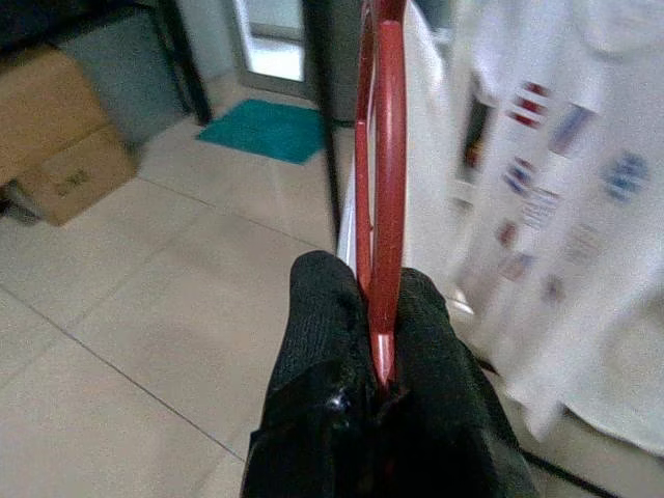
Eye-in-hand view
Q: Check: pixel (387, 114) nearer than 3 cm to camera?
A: no
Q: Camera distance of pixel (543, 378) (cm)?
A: 51 cm
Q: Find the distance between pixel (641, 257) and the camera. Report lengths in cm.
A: 35 cm
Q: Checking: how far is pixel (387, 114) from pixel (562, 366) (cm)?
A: 51 cm
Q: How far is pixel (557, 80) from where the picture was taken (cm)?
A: 41 cm
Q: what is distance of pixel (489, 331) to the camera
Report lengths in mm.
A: 647 mm
